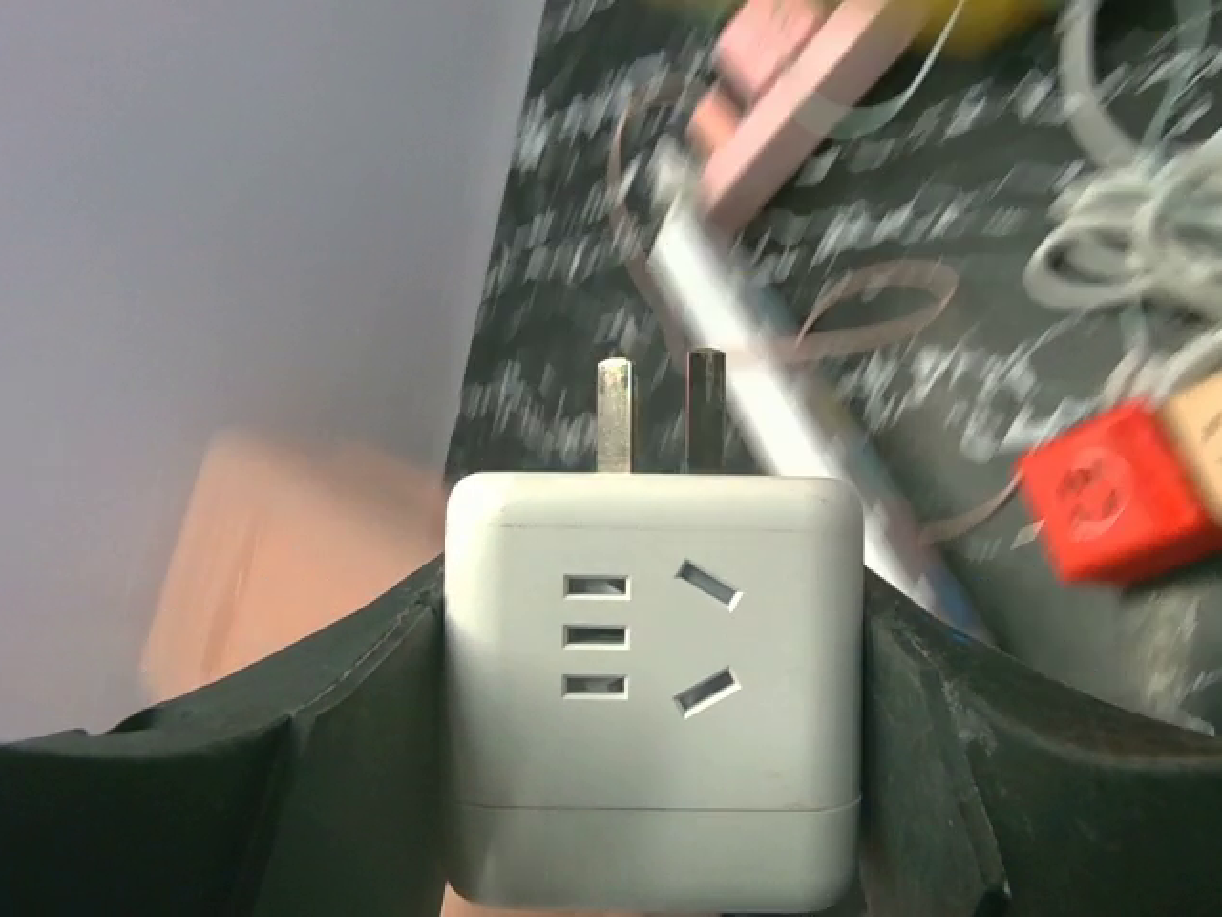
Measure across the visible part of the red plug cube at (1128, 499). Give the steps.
True size ≈ 5.9 cm
Edges: (1044, 542), (1184, 472)
Apparent size = √((1184 − 1044)² + (542 − 472)²) = 157 px
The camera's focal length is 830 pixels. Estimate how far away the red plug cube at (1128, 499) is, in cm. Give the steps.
Distance from the camera = focal length × true size / apparent size = 830 × 5.9 / 157 = 31.2 cm
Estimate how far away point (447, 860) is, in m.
0.11
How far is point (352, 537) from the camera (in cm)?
44.7
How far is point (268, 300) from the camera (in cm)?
65.6
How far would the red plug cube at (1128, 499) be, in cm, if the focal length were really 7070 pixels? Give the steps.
Distance from the camera = focal length × true size / apparent size = 7070 × 5.9 / 157 = 265.7 cm
